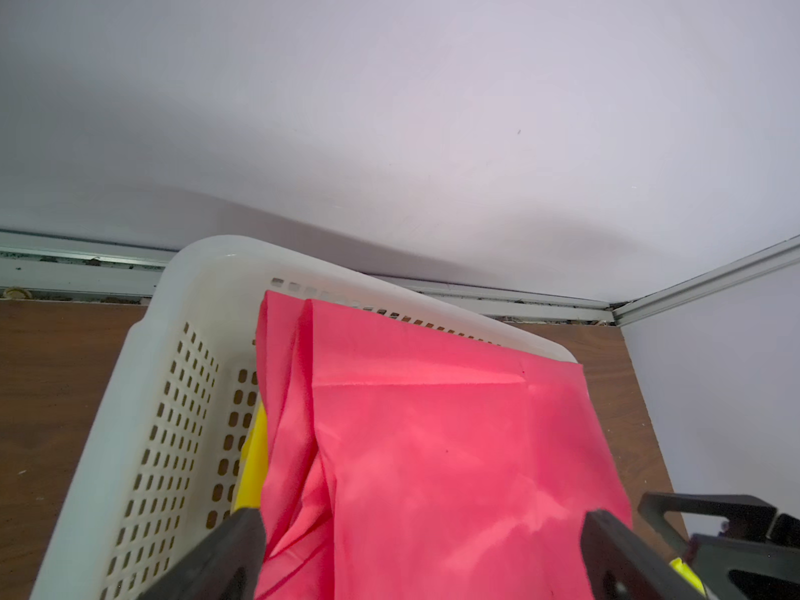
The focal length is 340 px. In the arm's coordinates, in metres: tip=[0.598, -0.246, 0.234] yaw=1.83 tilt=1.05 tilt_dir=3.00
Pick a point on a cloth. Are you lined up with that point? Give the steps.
Cloth: at (442, 465)
Spot straight below the gripper: (331, 506)
Offset right in the image: about 0.064 m
Offset up in the image: about 0.018 m
Image right, in the arm's axes = (cos(yaw), sin(yaw)) = (cos(1.83), sin(1.83)) = (-0.256, 0.967)
Image up, in the arm's axes = (-sin(yaw), cos(yaw)) = (-0.967, -0.256)
Move = offset right * image right + offset up * image up = 0.064 * (-0.256, 0.967) + 0.018 * (-0.967, -0.256) = (-0.034, 0.057) m
Goal = tip + move = (0.598, -0.246) + (-0.034, 0.057) = (0.564, -0.189) m
Length of the move = sqrt((-0.034)^2 + 0.057^2) = 0.066 m
Lined up (within 0.02 m)? 0.066 >= 0.02, so no
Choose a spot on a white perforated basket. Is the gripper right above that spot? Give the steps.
White perforated basket: at (152, 484)
Spot straight below the gripper: (331, 506)
Offset right in the image: about -0.072 m
Offset up in the image: about 0.010 m
Image right, in the arm's axes = (cos(yaw), sin(yaw)) = (cos(1.83), sin(1.83)) = (-0.256, 0.967)
Image up, in the arm's axes = (-sin(yaw), cos(yaw)) = (-0.967, -0.256)
Move = offset right * image right + offset up * image up = -0.072 * (-0.256, 0.967) + 0.010 * (-0.967, -0.256) = (0.009, -0.072) m
Goal = tip + move = (0.598, -0.246) + (0.009, -0.072) = (0.607, -0.318) m
Length of the move = sqrt(0.009^2 + (-0.072)^2) = 0.073 m
Lined up (within 0.02 m)? 0.073 >= 0.02, so no
